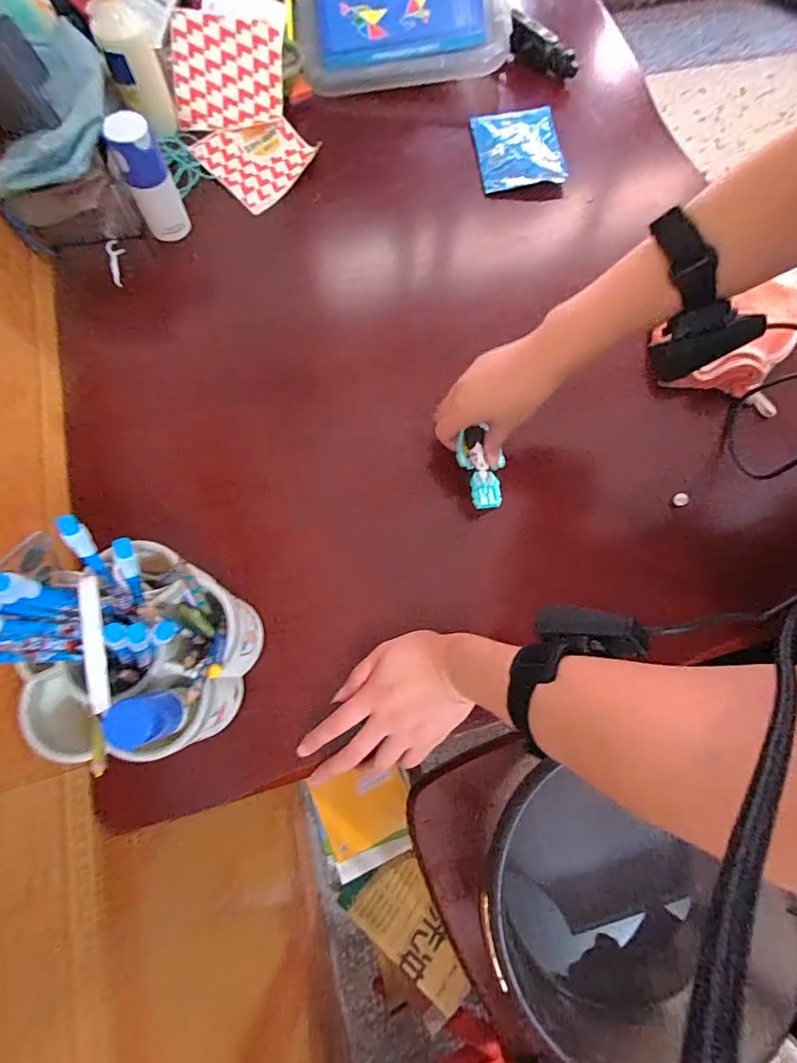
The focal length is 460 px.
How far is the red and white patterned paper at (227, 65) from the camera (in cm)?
60.1
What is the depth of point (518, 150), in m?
0.620
